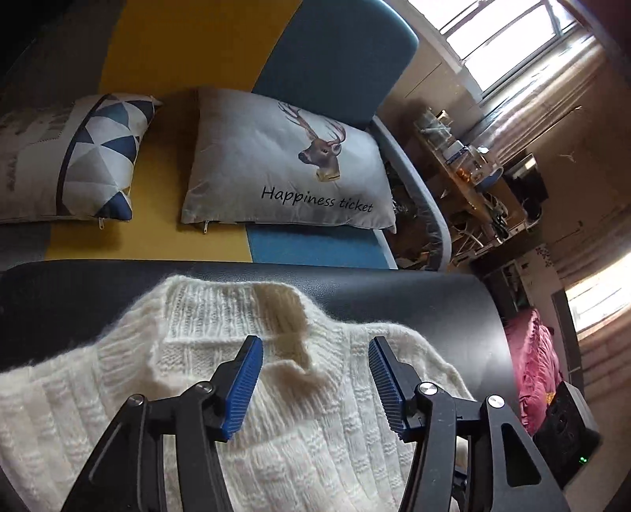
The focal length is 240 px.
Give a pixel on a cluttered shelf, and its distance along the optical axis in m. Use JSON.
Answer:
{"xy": [465, 165], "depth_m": 0.872}

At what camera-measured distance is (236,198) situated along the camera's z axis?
37.6cm

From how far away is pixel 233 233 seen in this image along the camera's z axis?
408mm

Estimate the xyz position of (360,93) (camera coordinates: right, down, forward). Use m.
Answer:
(0.125, -0.498, 0.516)

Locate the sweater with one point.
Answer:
(117, 394)

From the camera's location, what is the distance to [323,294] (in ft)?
0.711

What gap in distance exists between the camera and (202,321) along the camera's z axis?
13.7 centimetres

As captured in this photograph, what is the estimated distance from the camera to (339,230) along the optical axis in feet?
1.867

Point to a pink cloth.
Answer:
(536,354)

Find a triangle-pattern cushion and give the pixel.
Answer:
(78, 153)

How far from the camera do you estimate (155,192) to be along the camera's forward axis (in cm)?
34.4

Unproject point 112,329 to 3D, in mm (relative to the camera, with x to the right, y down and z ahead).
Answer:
(-122, 32, 106)

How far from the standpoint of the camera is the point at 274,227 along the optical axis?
46.5cm

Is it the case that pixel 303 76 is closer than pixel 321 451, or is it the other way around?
pixel 321 451

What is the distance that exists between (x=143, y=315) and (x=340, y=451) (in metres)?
0.160

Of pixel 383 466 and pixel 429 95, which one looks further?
pixel 429 95

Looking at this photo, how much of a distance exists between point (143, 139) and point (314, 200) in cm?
39.7

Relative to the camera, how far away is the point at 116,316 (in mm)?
112

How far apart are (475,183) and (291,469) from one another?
1496 millimetres

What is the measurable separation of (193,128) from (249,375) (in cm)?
53.9
